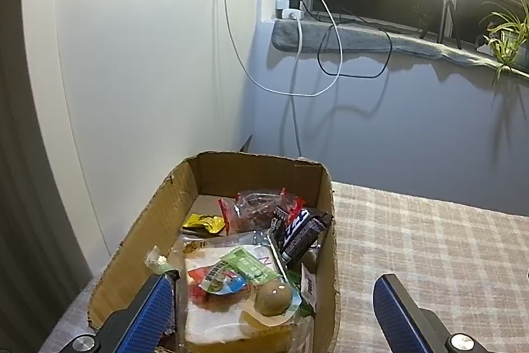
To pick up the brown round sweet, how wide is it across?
My estimate is 29 mm.
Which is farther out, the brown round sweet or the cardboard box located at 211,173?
The farther one is the cardboard box.
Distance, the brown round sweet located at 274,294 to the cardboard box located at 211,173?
Looks like 215 mm.
